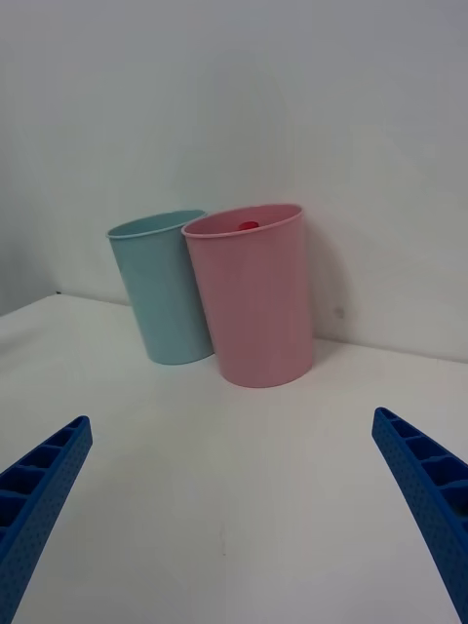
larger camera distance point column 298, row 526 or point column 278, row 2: Point column 278, row 2
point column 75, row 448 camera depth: 131 mm
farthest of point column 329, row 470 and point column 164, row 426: Point column 164, row 426
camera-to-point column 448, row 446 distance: 383 mm
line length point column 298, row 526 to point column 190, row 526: 100 mm
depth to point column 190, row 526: 357 mm
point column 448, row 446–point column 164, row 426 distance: 325 mm
